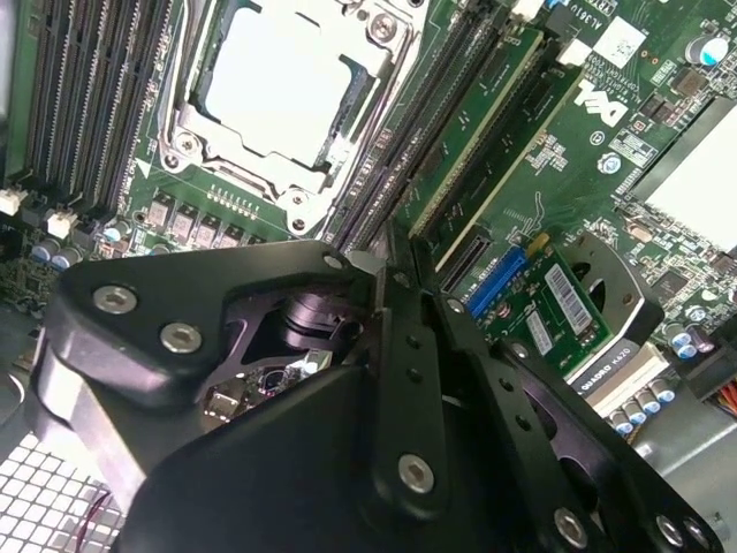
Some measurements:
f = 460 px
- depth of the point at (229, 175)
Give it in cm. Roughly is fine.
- Approx. 18 centimetres
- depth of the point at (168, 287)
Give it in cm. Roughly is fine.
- Approx. 8 centimetres
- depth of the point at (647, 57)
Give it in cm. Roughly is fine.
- Approx. 15 centimetres
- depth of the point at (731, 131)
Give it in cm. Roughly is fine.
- Approx. 16 centimetres
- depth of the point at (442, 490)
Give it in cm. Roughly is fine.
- Approx. 7 centimetres
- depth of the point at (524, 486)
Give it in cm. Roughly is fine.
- Approx. 7 centimetres
